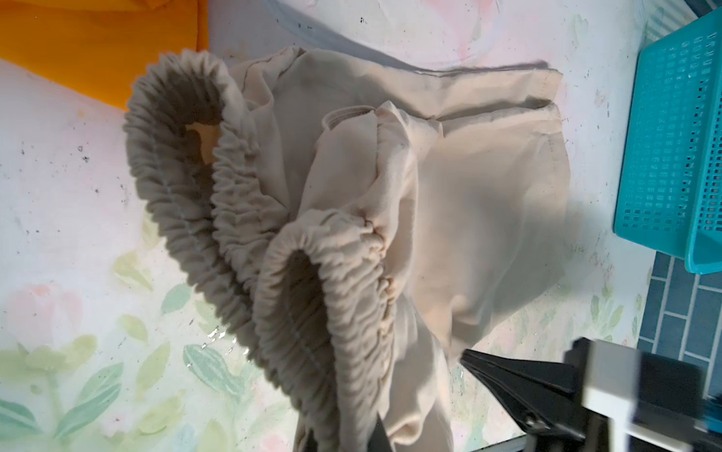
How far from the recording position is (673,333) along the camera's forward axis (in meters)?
0.70

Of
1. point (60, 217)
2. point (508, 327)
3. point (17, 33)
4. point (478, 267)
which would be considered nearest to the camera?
point (17, 33)

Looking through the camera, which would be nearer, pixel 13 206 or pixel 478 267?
pixel 13 206

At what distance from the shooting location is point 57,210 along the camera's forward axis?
0.20 metres

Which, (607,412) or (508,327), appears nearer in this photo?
(607,412)

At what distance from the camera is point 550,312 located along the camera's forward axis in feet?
1.74

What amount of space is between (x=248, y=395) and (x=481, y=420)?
1.130 feet

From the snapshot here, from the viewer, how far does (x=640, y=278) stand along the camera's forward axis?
0.70 m

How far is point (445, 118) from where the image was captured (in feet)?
1.15

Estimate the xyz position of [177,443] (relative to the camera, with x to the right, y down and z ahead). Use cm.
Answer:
(-14.8, 16.3, 25.2)

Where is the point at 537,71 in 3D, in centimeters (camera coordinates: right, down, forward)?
(21.5, -17.5, 41.0)

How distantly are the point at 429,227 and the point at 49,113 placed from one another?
0.32m

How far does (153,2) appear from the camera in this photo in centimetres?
20.1

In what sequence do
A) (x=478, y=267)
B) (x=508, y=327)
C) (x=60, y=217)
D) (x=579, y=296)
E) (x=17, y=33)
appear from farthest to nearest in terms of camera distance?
(x=579, y=296), (x=508, y=327), (x=478, y=267), (x=60, y=217), (x=17, y=33)

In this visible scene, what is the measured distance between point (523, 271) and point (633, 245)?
13.75 inches

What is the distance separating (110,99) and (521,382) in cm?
34.2

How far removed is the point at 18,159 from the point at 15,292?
0.08m

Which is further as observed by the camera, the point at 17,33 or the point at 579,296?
the point at 579,296

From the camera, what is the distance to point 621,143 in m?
0.57

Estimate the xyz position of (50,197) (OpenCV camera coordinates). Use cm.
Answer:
(-19.5, -1.7, 19.4)

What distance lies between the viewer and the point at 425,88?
1.068ft

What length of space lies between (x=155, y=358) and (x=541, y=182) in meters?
0.48

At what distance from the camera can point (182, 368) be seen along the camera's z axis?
9.76 inches
